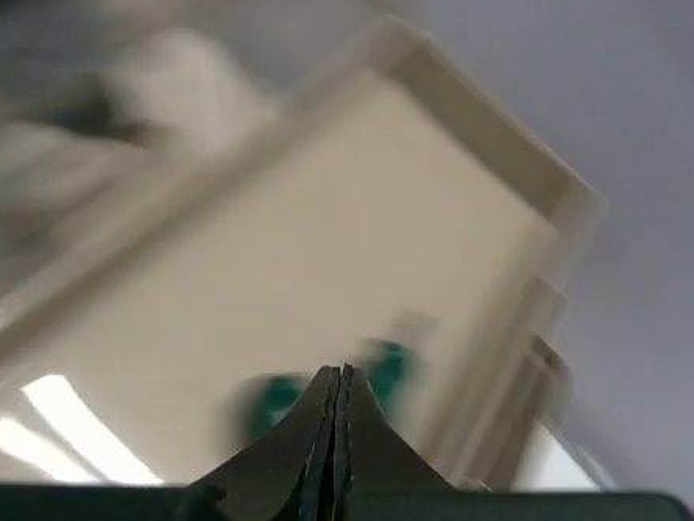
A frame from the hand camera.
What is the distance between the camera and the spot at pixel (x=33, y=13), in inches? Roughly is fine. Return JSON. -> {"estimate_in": 13}
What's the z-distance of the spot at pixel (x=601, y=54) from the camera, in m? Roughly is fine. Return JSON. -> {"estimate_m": 0.48}
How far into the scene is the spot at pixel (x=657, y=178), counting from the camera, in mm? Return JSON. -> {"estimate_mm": 491}
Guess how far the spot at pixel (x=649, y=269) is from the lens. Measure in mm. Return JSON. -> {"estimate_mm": 528}
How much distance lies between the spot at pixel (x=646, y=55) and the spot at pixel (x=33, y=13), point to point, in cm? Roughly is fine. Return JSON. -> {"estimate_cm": 41}
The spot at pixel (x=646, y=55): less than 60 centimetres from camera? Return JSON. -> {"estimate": true}
